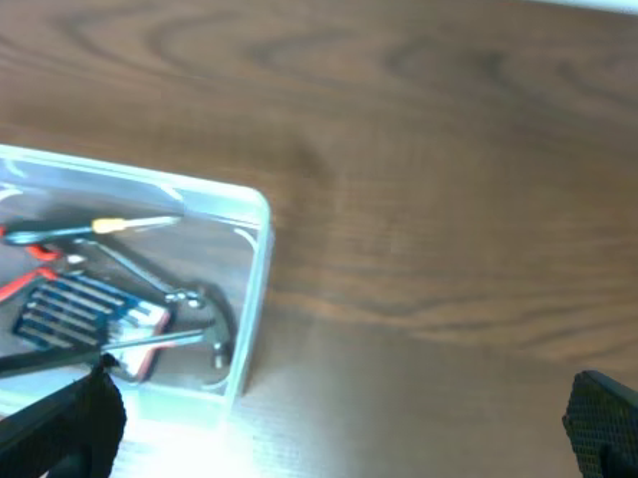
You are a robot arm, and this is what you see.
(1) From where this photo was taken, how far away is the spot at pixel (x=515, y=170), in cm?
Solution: Around 43.1cm.
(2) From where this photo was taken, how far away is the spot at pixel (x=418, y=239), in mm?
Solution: It's roughly 428mm from the lens.
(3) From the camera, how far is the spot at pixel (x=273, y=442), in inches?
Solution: 16.1in or so.
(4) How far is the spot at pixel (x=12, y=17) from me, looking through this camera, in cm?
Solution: The camera is 49.9cm from the spot at pixel (x=12, y=17).
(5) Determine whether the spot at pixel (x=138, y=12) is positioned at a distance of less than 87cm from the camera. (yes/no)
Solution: Yes
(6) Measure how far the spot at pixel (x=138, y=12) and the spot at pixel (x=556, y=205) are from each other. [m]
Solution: It's about 0.460m.
